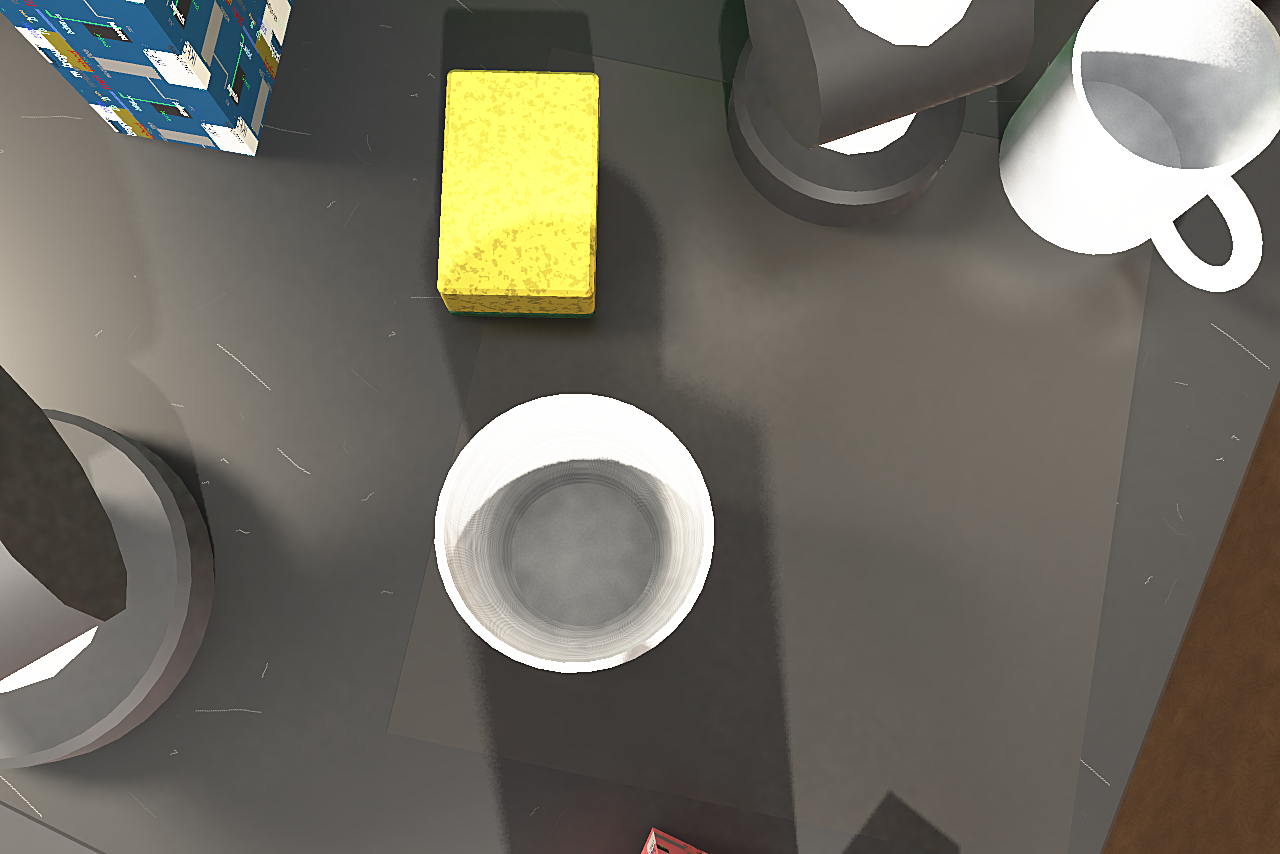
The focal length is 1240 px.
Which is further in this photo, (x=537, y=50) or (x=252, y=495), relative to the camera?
(x=537, y=50)

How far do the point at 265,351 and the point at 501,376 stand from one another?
3.89 inches

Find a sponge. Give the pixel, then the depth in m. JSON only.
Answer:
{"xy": [520, 194], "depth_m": 0.493}

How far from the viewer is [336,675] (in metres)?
0.49

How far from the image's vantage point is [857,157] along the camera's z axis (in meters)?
0.50

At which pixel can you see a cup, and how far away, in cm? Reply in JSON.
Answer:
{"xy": [574, 533], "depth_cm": 50.0}

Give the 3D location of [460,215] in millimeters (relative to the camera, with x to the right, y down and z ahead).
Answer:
(-71, -84, 491)

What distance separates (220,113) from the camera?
0.49 m

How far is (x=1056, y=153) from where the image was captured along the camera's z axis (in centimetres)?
47.8

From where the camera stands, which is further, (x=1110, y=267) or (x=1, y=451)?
(x=1110, y=267)

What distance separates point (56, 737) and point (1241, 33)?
0.51 meters

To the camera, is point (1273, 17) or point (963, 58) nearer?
point (963, 58)

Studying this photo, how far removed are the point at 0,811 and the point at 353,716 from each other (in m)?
0.87

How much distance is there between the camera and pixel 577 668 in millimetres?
394

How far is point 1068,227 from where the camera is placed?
511mm

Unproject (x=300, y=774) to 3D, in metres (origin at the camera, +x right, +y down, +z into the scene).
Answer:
(-0.133, 0.136, 0.486)

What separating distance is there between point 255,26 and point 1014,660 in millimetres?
401

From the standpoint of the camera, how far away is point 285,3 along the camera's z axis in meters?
0.53

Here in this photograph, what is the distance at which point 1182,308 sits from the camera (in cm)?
52.7
